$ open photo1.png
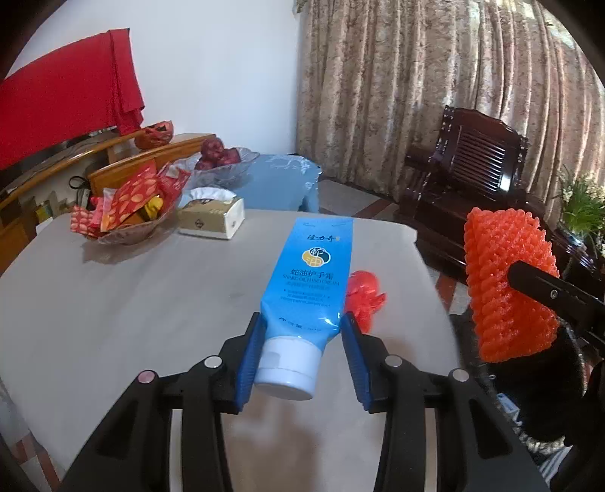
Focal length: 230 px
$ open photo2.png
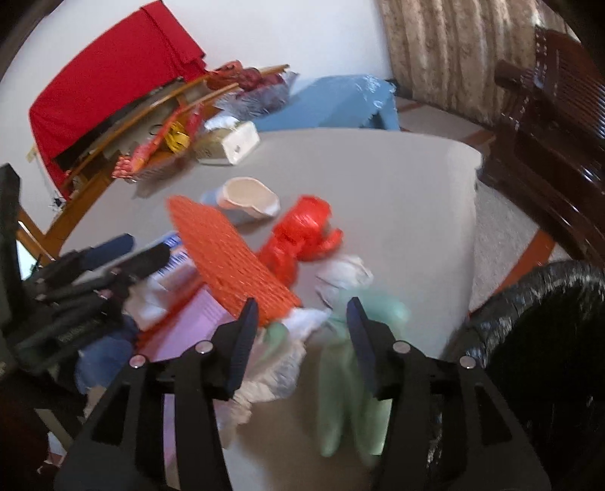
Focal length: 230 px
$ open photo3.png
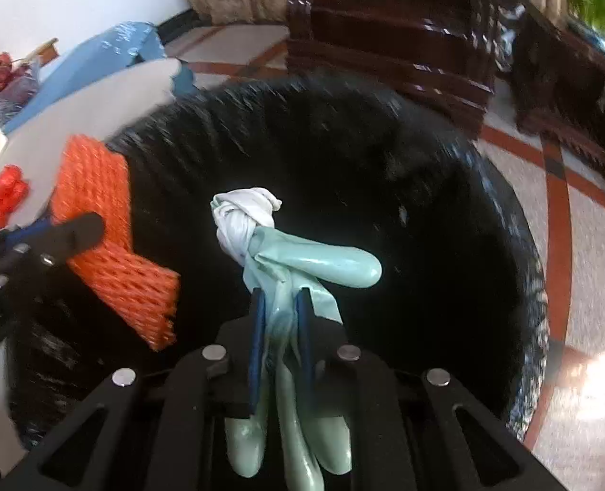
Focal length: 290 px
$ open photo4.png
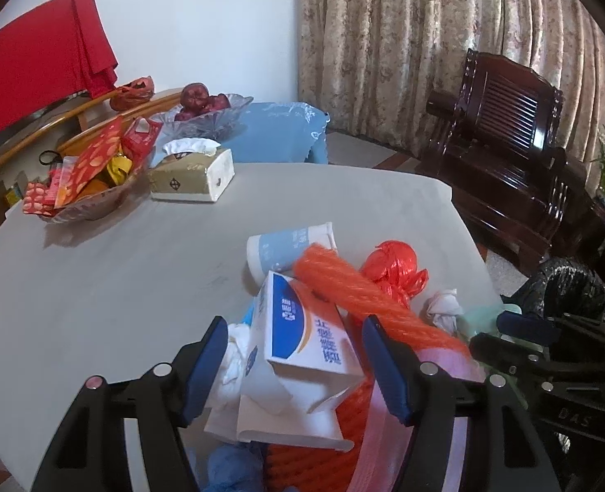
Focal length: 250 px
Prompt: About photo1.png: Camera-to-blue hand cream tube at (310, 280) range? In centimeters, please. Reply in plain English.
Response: Somewhere near 13.4 centimetres.

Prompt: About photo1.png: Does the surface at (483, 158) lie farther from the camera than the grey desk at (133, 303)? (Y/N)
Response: Y

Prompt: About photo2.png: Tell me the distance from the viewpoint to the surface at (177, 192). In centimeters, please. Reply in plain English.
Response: I'd say 40.5 centimetres.

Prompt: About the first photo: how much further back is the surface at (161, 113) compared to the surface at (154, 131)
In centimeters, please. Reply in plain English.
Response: Around 20.7 centimetres deeper.

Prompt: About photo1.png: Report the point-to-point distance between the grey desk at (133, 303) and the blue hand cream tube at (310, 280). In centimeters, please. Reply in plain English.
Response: Roughly 30.8 centimetres in a straight line.

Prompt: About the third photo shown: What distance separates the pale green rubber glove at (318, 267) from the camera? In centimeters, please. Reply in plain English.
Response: About 12.4 centimetres from the camera.

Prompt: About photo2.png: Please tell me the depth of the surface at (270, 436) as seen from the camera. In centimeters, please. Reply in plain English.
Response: Depth: 12.5 centimetres.

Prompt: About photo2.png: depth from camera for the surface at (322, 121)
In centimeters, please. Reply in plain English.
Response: Roughly 44.9 centimetres from the viewpoint.

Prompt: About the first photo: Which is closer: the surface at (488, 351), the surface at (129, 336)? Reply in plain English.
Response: That's the surface at (488, 351).

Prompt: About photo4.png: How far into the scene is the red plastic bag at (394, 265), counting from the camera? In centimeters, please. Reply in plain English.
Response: Around 21.4 centimetres.

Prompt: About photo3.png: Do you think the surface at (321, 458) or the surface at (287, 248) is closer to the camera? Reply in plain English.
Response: The surface at (321, 458), I think.

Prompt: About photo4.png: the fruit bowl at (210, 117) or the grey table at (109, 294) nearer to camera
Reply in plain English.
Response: The grey table is the nearer one.

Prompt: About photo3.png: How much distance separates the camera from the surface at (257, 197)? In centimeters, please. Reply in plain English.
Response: I'd estimate 14.7 centimetres.

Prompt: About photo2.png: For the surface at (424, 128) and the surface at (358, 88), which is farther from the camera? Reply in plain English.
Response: The surface at (424, 128) is more distant.

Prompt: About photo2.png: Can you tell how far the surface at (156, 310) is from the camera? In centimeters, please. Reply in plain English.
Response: Depth: 14.6 centimetres.

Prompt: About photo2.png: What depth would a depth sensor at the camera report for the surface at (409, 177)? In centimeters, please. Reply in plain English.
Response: That's 25.4 centimetres.

